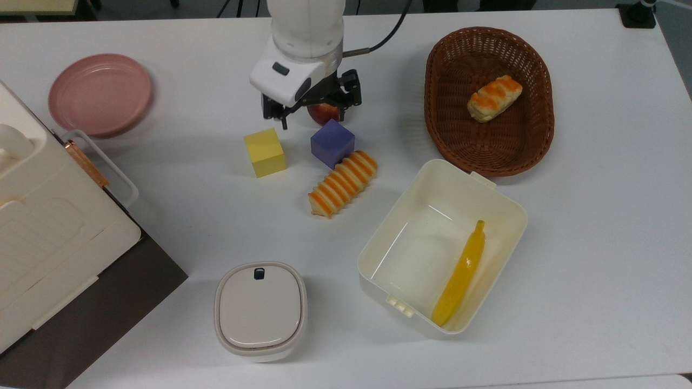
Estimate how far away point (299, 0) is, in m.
0.480
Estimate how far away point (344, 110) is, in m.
0.761
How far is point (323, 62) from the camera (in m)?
0.574
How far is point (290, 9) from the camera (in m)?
0.493
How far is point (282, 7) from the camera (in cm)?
49.5
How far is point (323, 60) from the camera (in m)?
0.574
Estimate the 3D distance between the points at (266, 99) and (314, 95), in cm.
7.4
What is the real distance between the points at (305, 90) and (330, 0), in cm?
12.6
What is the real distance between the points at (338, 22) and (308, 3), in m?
0.062
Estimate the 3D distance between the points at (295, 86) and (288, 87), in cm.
0.9
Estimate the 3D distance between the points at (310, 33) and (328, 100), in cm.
18.3
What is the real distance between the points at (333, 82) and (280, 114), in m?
0.114
